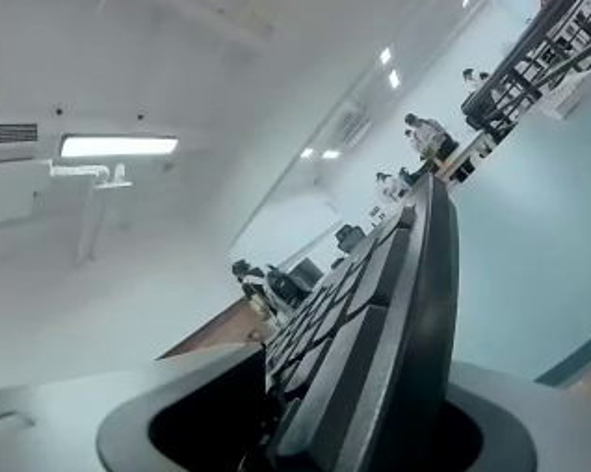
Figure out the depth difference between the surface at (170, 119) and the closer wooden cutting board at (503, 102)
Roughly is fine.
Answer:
There isn't a wooden cutting board in this view.
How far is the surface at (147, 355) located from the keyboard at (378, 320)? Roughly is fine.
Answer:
3.1 meters
